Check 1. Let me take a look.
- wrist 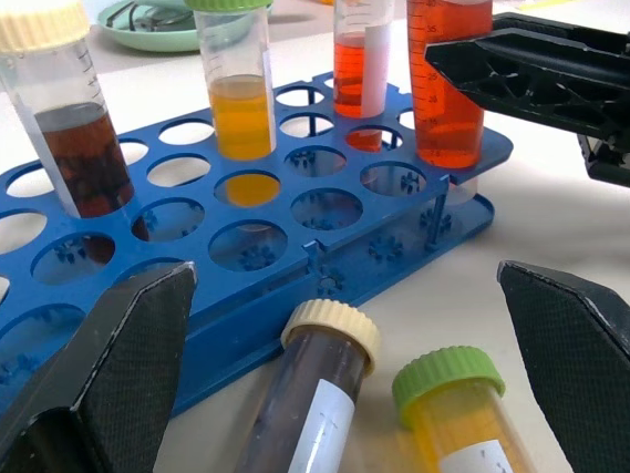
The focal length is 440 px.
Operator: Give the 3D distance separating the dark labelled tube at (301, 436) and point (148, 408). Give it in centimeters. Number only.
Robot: 6.1
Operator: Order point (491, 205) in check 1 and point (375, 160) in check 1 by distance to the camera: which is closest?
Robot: point (375, 160) in check 1
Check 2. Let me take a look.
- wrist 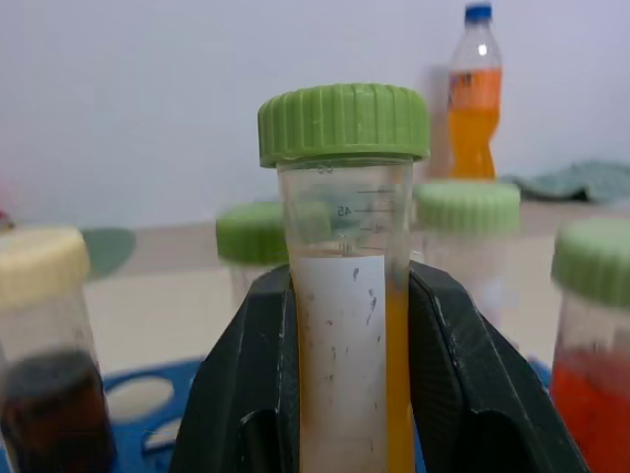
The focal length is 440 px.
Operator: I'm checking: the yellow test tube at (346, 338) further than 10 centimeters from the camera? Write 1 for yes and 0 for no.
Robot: 0
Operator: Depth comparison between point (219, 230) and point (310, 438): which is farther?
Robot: point (219, 230)
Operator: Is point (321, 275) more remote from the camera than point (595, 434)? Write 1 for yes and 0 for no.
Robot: 0
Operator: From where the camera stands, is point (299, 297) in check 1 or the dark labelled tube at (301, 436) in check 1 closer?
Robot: dark labelled tube at (301, 436) in check 1
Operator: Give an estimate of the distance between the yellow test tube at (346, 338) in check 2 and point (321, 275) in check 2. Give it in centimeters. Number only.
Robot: 1.2
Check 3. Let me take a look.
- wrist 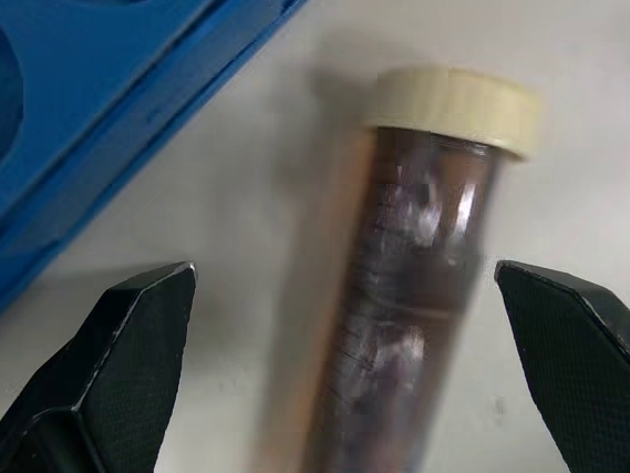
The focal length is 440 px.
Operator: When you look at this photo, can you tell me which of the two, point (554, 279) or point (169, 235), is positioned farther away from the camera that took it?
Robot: point (169, 235)
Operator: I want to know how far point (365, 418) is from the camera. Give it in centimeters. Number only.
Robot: 9.4
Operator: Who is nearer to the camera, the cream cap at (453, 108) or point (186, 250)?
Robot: cream cap at (453, 108)
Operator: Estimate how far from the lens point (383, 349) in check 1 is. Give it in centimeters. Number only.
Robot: 17.4
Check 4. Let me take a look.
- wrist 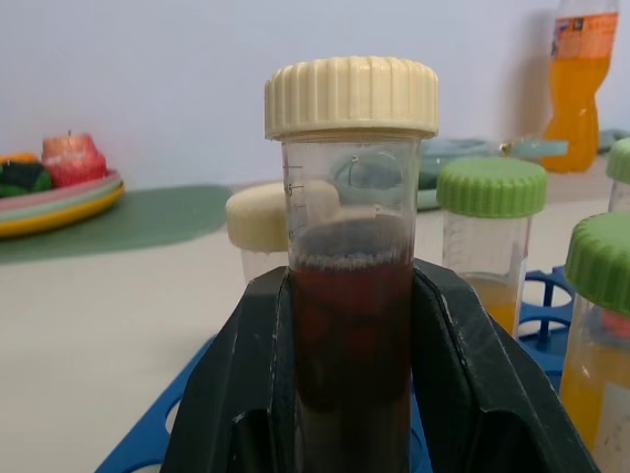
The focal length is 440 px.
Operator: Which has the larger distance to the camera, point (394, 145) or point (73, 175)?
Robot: point (73, 175)
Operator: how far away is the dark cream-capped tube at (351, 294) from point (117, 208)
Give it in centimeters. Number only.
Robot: 50.0
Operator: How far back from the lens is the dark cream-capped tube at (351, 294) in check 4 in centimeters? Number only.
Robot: 7.8
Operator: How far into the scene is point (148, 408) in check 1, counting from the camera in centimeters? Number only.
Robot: 7.3
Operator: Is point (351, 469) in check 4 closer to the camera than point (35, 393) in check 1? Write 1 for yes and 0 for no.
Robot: 0
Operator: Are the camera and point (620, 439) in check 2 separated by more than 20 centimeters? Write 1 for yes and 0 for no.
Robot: 0
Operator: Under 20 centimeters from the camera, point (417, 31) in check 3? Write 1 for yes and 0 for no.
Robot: 1
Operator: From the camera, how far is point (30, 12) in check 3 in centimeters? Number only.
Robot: 6.1
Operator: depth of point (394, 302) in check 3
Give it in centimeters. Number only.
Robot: 9.1
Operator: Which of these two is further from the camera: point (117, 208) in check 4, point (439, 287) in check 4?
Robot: point (117, 208) in check 4
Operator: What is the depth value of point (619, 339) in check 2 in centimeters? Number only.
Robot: 9.8
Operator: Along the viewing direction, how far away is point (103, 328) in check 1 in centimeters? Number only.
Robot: 6.6
